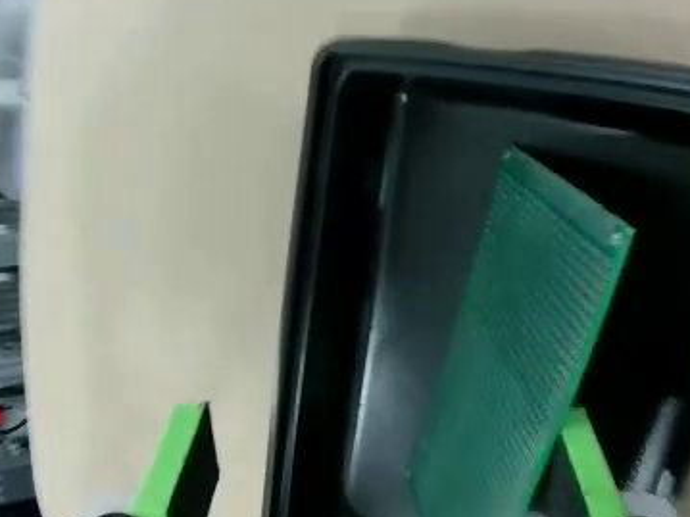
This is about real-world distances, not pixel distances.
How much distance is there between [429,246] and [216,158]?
12.3 cm

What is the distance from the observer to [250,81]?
0.918 ft

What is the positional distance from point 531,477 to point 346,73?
0.127m

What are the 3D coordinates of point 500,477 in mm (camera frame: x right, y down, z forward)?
(38, 54, 159)

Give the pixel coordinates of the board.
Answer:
[523,356]

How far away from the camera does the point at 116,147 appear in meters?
0.368

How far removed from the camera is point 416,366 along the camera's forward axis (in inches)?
9.01

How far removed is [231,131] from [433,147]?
4.30 inches

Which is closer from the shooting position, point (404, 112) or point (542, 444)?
point (542, 444)

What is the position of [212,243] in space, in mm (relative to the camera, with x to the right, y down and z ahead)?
(-60, -7, 308)

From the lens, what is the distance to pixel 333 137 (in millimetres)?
210

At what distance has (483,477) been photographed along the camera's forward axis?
169 millimetres

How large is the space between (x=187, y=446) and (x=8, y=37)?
65.92 inches

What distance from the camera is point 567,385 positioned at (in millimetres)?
134

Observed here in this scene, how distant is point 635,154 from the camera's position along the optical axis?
6.61 inches

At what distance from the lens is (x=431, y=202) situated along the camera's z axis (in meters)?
0.219

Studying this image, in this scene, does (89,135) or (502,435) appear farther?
(89,135)

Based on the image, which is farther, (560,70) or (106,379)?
(106,379)
